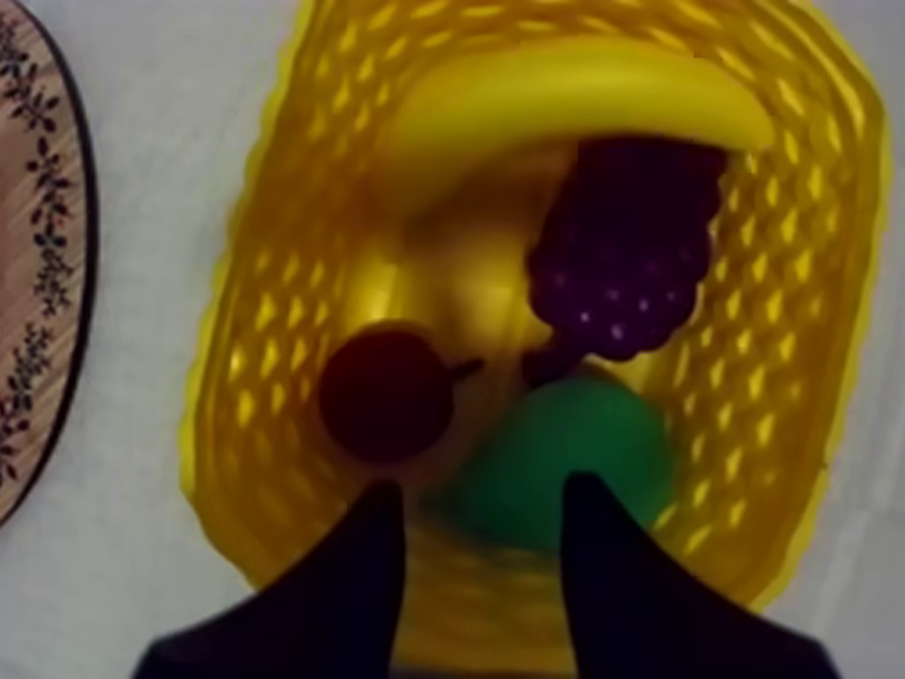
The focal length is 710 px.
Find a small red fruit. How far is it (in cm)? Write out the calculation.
Pixel: (385, 389)
Edges: (323, 368), (449, 423)
Apparent size = √((449 − 323)² + (423 − 368)²) = 137 px
True size ≈ 5.1 cm
Depth = focal length × true size ÷ apparent size = 710 × 5.1 ÷ 137 = 26.4 cm
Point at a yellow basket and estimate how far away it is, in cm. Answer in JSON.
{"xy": [833, 271], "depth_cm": 20.6}
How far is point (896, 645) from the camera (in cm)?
31.2
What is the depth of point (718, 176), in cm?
24.8
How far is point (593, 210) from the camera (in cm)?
24.7
